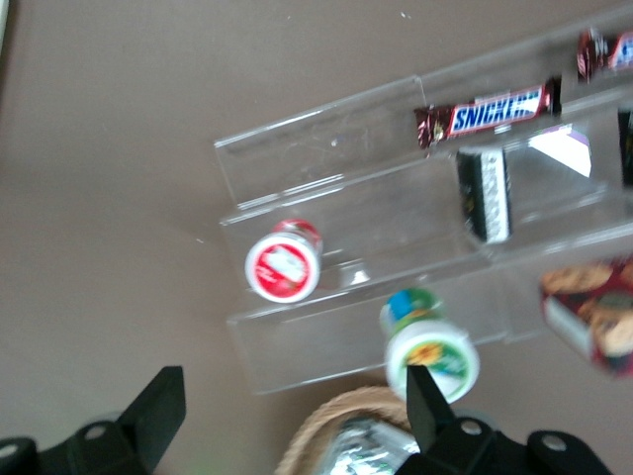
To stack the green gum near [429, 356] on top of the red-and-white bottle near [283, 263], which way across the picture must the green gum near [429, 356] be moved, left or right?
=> Left
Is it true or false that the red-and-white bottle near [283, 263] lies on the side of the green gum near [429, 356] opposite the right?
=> True
